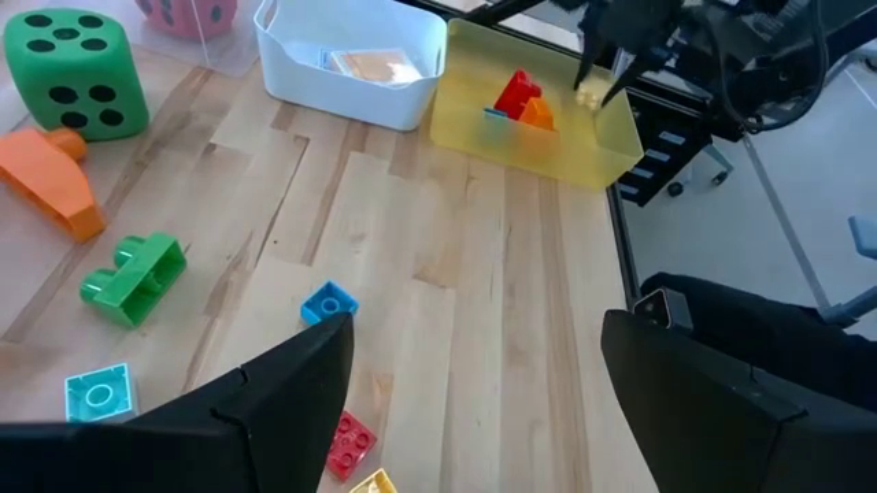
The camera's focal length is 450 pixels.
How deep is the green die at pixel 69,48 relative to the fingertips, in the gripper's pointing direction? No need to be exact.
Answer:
28 centimeters
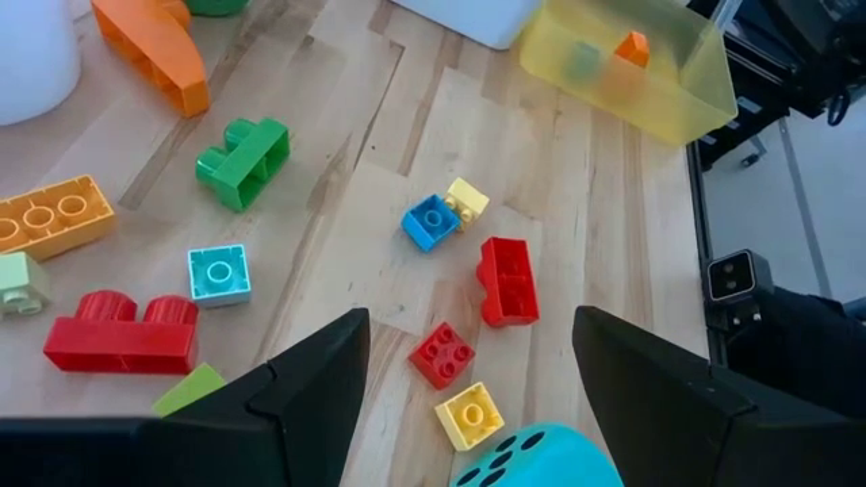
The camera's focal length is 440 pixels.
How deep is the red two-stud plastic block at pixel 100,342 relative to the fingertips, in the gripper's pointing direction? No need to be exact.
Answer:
9 centimeters
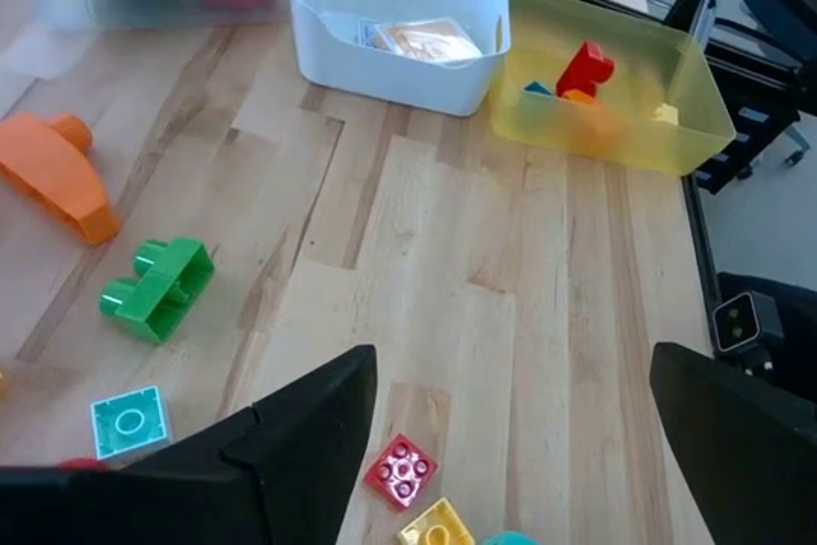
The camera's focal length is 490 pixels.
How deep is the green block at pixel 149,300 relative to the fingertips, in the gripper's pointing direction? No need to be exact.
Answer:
17 centimeters
